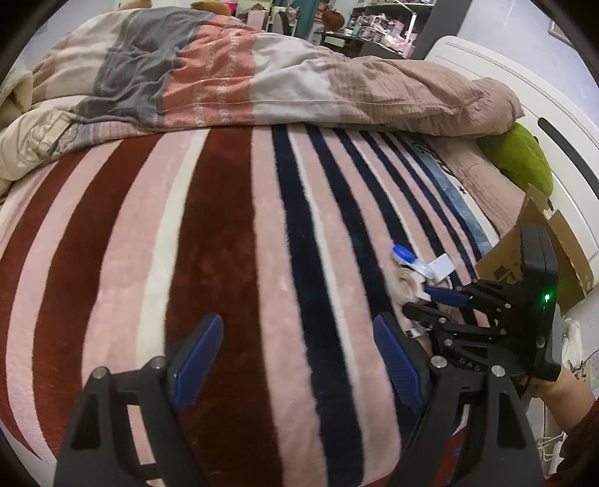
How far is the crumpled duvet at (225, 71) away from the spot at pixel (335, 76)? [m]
0.209
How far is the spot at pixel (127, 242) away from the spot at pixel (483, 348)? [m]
0.320
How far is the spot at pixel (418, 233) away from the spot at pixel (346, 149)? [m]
0.205
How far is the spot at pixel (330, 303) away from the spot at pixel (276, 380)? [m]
0.081
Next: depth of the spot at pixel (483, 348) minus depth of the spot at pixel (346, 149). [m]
-0.262
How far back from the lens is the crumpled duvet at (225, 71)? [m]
0.283
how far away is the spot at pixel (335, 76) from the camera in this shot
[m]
0.346
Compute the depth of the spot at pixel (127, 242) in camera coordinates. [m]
0.171
